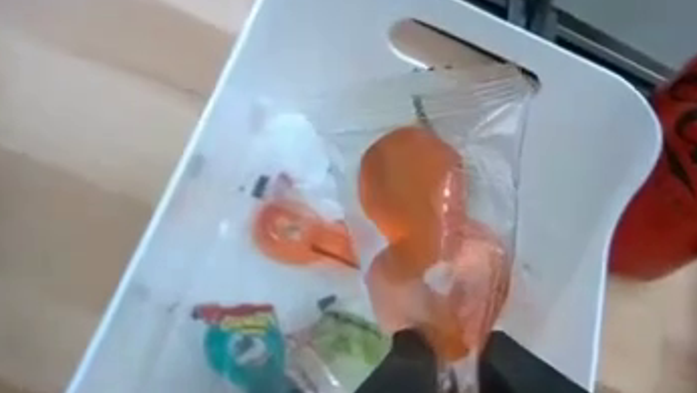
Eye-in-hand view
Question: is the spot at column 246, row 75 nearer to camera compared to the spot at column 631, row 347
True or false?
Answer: True.

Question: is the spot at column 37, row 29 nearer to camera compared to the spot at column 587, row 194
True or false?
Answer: False.

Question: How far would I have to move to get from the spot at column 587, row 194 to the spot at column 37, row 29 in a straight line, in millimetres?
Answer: 216 mm.

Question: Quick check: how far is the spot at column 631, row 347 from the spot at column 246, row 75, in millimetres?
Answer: 190 mm.

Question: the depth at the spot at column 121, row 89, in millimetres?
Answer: 264 mm.

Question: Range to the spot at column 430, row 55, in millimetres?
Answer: 242 mm.

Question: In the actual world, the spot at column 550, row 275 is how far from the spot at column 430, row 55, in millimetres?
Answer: 92 mm.

